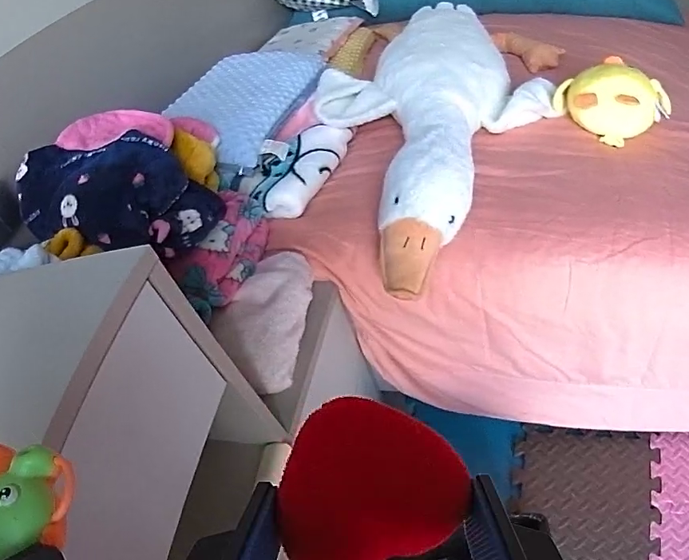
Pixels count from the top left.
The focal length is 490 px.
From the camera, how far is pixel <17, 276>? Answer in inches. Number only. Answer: 17.4
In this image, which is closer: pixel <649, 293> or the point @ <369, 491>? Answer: point @ <369, 491>
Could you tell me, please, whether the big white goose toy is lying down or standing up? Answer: Lying down
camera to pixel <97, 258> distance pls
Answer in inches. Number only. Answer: 15.6
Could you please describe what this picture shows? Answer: A white plush goose and a round yellow plush toy lie on a bed with a pink cover, beside a pile of fabrics and a pale cabinet, while a red object sits between the gripper's fingers in the foreground.
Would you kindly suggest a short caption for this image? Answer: Plush toys in a bedroom
